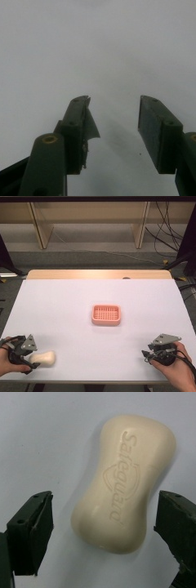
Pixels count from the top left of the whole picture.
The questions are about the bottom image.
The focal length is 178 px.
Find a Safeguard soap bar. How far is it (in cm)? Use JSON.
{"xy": [123, 482], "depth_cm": 11.9}
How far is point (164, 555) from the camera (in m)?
0.145
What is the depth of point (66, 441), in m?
0.165
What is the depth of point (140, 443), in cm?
11.9
